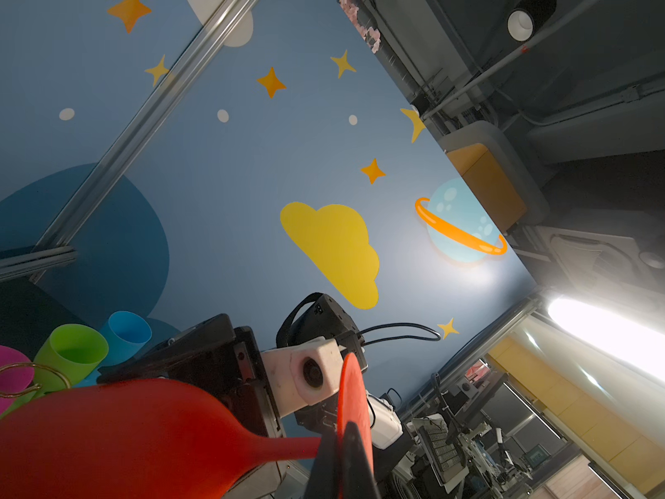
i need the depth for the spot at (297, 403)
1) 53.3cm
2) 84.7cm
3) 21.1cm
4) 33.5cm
3

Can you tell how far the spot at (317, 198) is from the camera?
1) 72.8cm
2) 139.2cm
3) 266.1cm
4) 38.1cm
1

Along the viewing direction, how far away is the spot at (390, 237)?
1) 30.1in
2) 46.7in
1

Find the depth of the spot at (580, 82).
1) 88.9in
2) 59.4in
1

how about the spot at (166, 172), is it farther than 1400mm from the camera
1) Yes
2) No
2

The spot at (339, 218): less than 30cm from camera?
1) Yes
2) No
2

